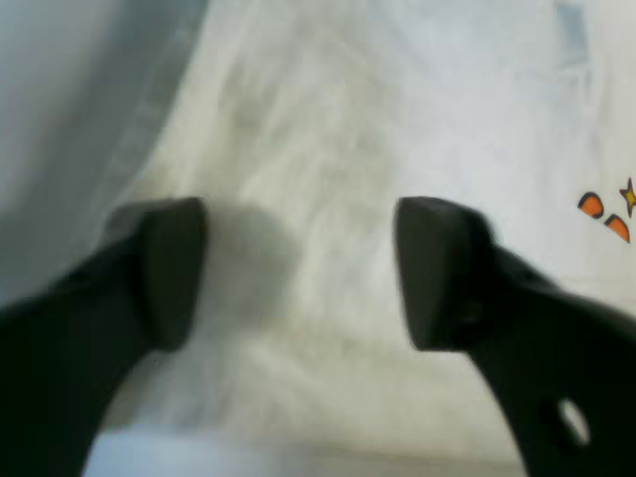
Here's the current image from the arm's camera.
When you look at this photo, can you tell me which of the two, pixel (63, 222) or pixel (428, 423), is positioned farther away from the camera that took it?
Pixel (428, 423)
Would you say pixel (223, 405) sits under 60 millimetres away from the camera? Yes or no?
No
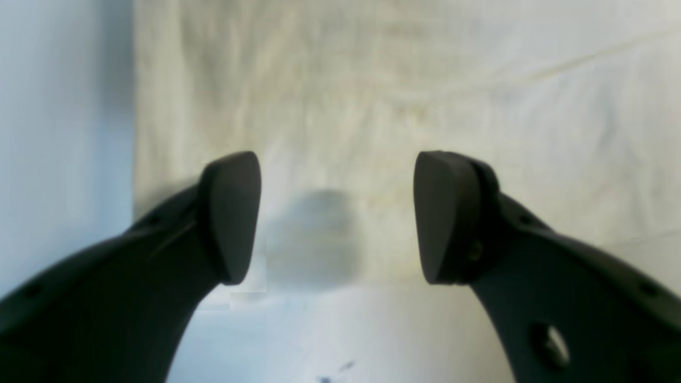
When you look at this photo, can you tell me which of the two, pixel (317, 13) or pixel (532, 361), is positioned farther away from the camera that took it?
Pixel (317, 13)
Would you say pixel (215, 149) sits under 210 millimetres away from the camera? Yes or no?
Yes
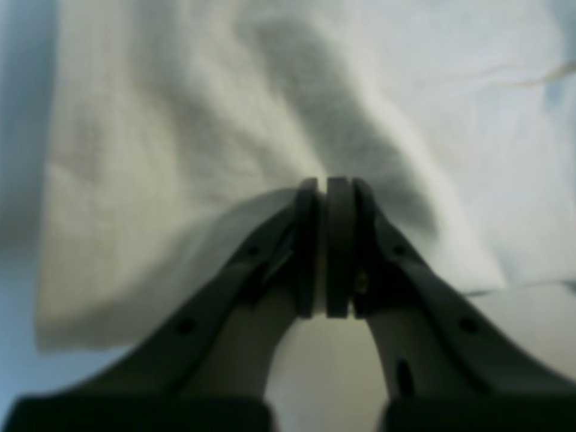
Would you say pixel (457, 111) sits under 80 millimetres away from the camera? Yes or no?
No
